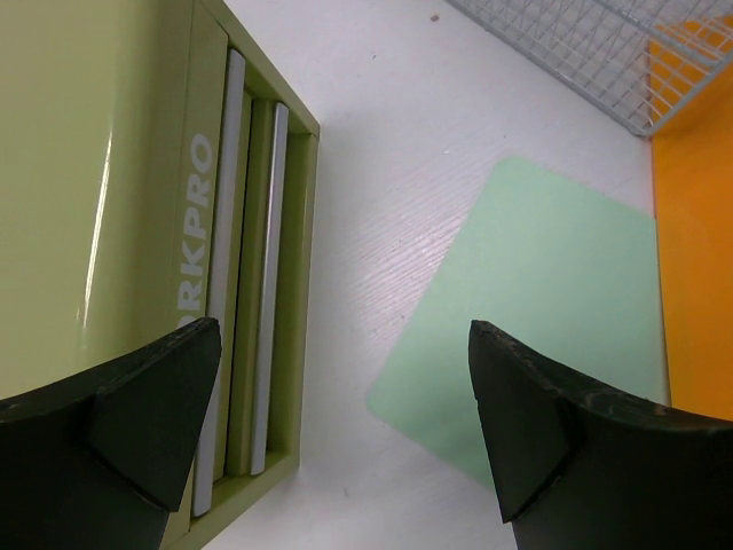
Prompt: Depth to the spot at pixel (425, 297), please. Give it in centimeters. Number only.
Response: 33.7

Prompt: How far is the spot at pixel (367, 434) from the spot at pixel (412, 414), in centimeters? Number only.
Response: 3.9

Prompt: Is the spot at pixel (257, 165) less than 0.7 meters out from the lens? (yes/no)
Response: Yes.

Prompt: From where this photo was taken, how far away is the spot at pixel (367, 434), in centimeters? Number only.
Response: 33.8

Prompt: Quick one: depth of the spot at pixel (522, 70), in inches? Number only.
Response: 13.2

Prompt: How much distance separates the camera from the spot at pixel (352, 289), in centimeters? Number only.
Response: 35.2

